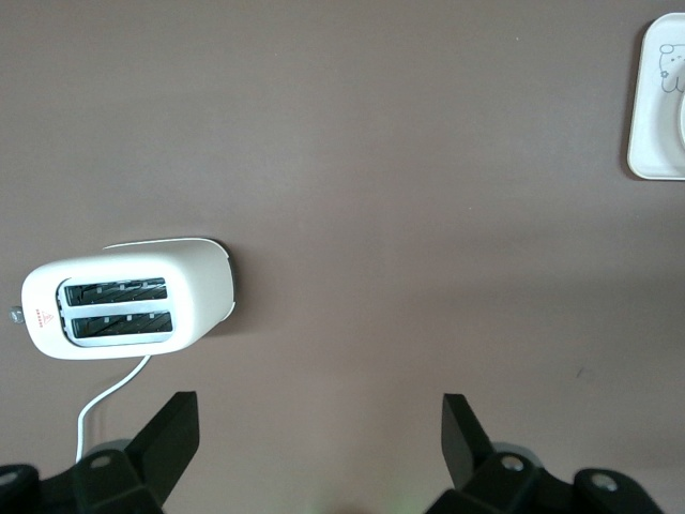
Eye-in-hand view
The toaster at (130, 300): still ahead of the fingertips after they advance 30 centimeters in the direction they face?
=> Yes.
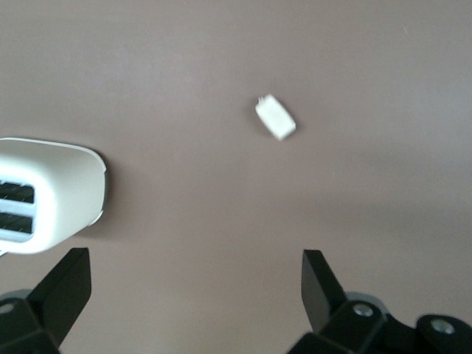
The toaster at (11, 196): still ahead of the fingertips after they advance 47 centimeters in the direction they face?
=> No.
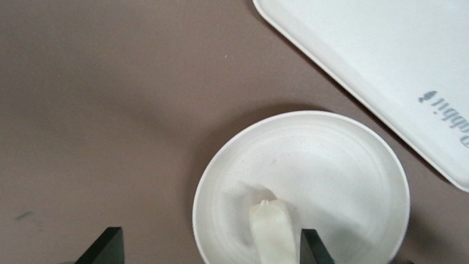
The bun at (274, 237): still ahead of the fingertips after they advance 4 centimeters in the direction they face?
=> Yes.
